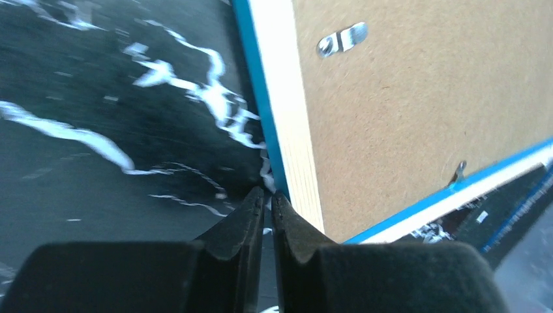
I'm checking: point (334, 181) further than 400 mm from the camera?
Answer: no
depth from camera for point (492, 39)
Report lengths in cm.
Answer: 17.3 cm
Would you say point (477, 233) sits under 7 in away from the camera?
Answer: no
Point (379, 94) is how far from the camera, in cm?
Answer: 15.4 cm
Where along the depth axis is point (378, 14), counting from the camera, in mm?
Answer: 134 mm
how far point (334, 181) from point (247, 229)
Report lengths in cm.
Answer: 8.6 cm
